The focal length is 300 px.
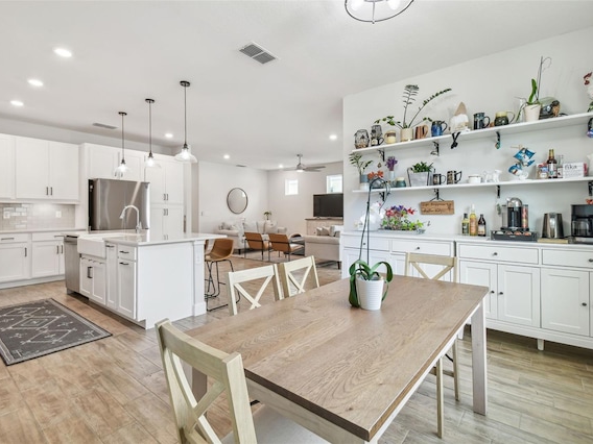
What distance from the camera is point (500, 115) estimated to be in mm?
2810

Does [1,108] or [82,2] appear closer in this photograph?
[82,2]

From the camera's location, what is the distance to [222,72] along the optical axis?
3467 mm

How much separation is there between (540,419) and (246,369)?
6.26 feet

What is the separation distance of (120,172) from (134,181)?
5.82 ft

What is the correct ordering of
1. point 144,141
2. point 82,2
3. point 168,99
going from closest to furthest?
point 82,2, point 168,99, point 144,141

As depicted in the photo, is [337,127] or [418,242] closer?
[418,242]

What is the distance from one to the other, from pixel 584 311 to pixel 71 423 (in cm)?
361

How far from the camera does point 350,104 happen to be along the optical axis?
13.4 ft

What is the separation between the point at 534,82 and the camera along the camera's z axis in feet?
8.74

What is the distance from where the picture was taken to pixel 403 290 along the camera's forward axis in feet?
5.71

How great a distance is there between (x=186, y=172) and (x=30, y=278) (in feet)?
11.8

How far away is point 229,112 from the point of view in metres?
4.82

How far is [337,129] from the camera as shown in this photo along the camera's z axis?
19.1 ft

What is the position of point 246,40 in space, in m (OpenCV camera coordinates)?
(-0.45, -1.66, 2.81)

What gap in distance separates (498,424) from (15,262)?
655 cm

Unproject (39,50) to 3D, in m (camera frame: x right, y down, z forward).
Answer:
(-2.48, -1.66, 3.08)

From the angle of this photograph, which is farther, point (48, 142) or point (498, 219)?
point (48, 142)

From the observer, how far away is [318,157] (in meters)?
8.93

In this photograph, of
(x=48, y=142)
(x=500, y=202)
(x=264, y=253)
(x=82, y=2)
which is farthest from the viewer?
(x=264, y=253)

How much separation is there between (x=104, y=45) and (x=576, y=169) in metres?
4.36

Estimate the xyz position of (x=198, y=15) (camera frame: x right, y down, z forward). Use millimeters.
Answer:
(-776, -1660, 2483)

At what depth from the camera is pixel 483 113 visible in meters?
3.02
